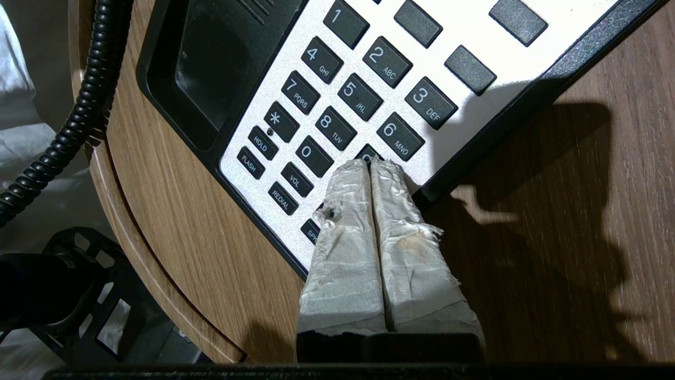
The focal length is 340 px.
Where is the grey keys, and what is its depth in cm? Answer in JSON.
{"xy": [348, 94], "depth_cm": 12.0}
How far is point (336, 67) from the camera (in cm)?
11.9
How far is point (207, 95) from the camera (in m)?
0.17
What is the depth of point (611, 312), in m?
0.14
